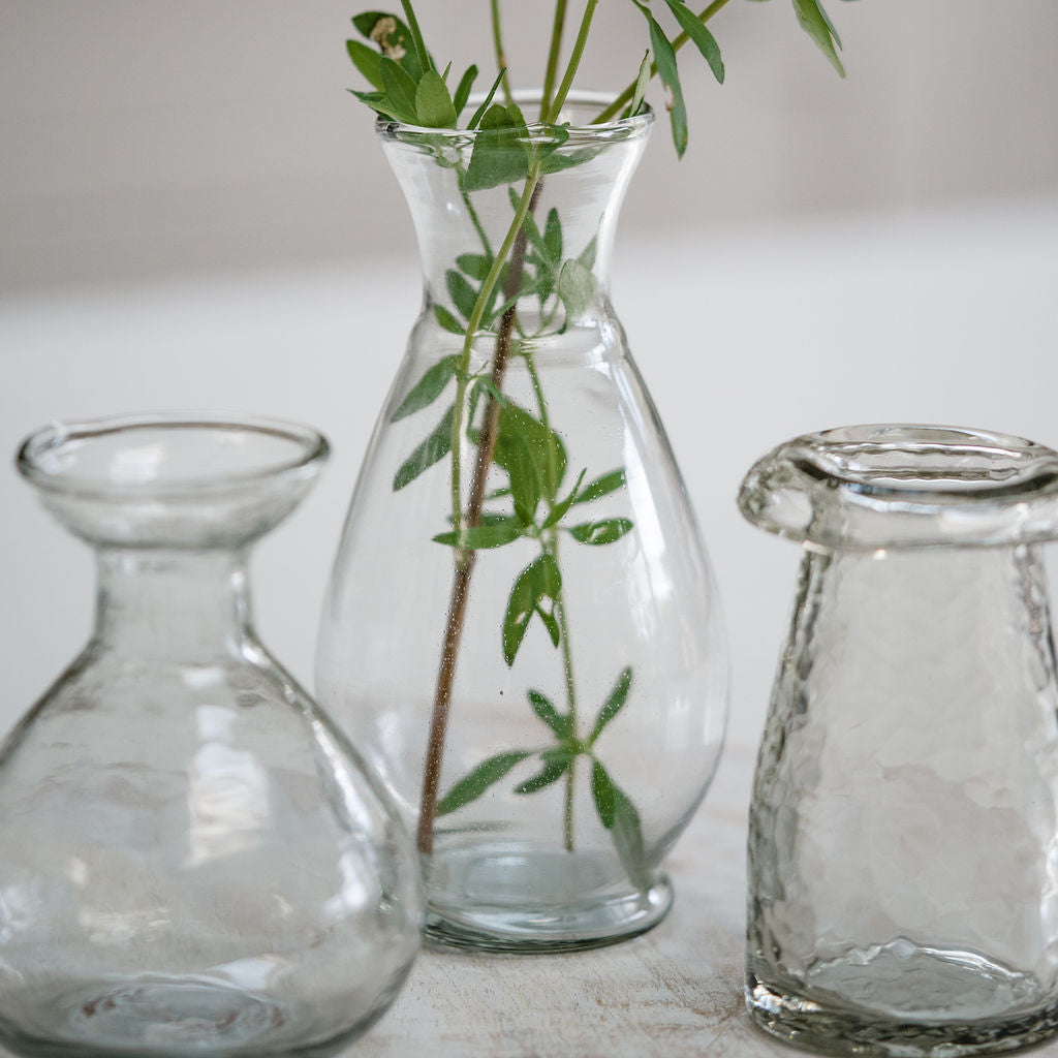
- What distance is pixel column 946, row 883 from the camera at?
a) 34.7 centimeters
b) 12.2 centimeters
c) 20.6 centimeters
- a
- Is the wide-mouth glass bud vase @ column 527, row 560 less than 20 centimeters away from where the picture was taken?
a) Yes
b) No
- b
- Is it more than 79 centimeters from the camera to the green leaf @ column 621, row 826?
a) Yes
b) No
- b
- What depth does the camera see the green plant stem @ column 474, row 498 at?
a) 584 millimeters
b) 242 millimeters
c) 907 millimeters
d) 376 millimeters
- d
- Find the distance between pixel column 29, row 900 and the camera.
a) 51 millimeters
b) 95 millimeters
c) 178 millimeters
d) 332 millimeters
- d
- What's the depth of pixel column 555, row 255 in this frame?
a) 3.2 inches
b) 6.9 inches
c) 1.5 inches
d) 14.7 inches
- d
